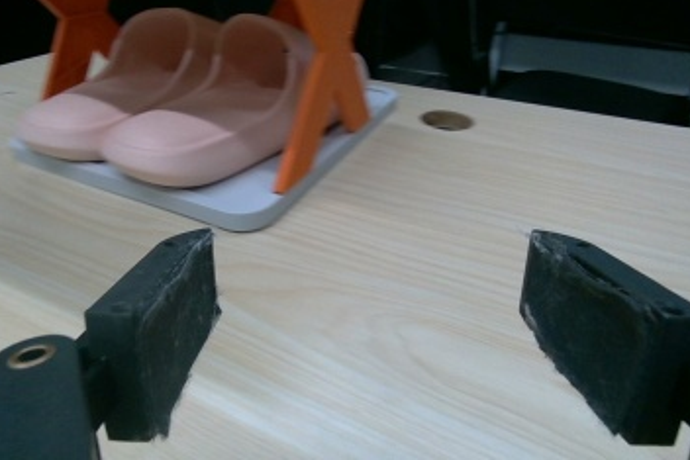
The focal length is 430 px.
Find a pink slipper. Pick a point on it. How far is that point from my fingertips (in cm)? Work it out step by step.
Where the fingertips would meet: at (364, 249), depth ≈ 11.2 cm
Pink slipper: at (155, 69), depth ≈ 37.7 cm
Ahead = object depth - fingertip depth = 37.7 - 11.2 = 26.5 cm
Right of the fingertips ≈ -16.4 cm
Down from the fingertips ≈ -14.5 cm
Straight-line distance = sqrt(ahead^2 + right^2 + down^2) = sqrt(26.5^2 + (-16.4)^2 + (-14.5)^2) = 34.4 cm
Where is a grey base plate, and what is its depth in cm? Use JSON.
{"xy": [238, 204], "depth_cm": 25.2}
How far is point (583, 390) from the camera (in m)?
0.076
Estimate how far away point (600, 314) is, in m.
0.072
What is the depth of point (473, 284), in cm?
21.8
